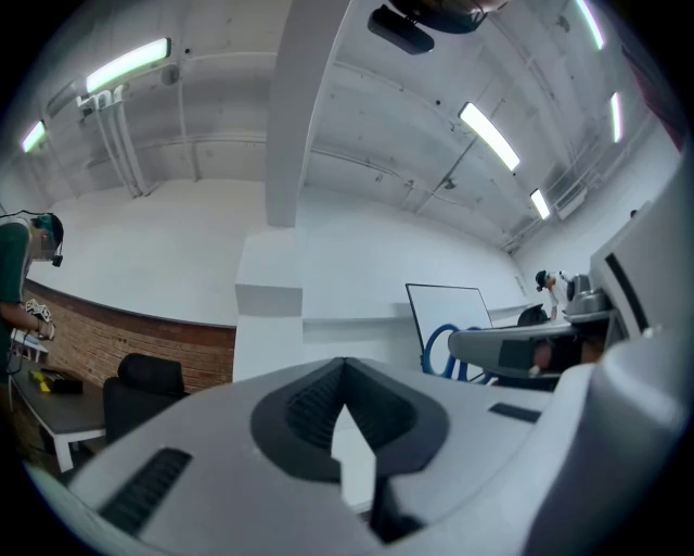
### From where the camera is, is the point at (318, 153) the more distant one compared to the blue scissors handles at pixel (441, 345)?
Yes

### distance from camera to the point at (398, 197)? Round it.
About 216 cm from the camera.

### The point at (270, 212) is how far from the camera? Round it.
105 cm.

### How far away from the viewer does the point at (400, 251) sit? Round it.
I'd say 178 cm.

### What's the z-distance of the point at (477, 315) from the camera? Round it.
Maybe 148 cm.

### How far back is the point at (461, 160) relative to the point at (198, 324), as seen by the camera? Round it.
Around 81 cm deeper.

